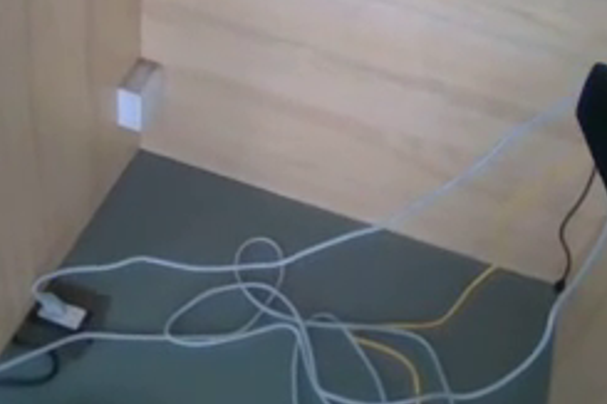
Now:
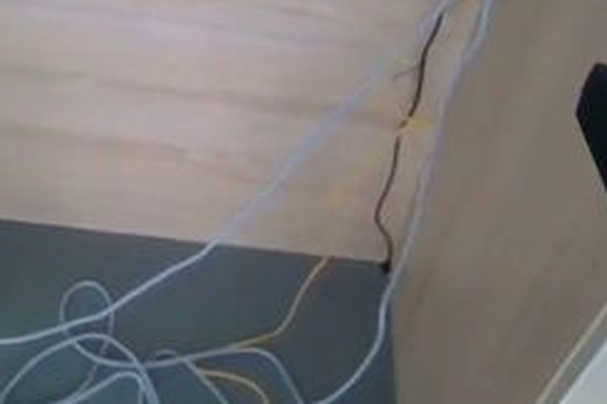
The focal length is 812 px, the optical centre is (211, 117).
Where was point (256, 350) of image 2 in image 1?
[412, 335]
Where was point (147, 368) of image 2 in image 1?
[307, 325]
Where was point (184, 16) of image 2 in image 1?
[408, 0]
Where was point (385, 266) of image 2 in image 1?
[559, 283]
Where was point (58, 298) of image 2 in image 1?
[235, 246]
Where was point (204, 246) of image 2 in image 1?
[373, 227]
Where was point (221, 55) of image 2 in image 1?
[435, 44]
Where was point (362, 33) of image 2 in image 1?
[582, 44]
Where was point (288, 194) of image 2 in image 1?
[470, 193]
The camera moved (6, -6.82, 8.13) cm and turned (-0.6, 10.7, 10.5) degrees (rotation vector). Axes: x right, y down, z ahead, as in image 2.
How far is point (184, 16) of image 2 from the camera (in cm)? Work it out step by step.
In image 1: (408, 0)
Lens distortion: small
Corrected for the turn = (408, 0) rotated by (0.6, -10.7, -10.5) degrees = (229, -25)
Parallax in x = 229 - 184 = 45 px
Pixels from centre = 229 - 211 = 18 px
Depth = (focal length × move right - pixels from centre × move ahead) / parallax = (812 × 6 - 18 × 8.13) / 45 = (4872 - 146.34) / 45 = 4725.66 / 45 = 105.0 cm
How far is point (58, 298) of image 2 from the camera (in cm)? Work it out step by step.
In image 1: (235, 246)
Lens distortion: small
Corrected for the turn = (235, 246) rotated by (0.6, -10.7, -10.5) degrees = (106, 246)
Parallax in y = 246 - 298 = -52 px
Pixels from centre = 246 - 117 = 129 px
Depth = (focal length × move down - pixels from centre × move ahead) / parallax = (812 × (-6.82) - 129 × 8.13) / (-52) = (-5537.84 - 1048.77) / (-52) = -6586.61 / (-52) = 126.7 cm
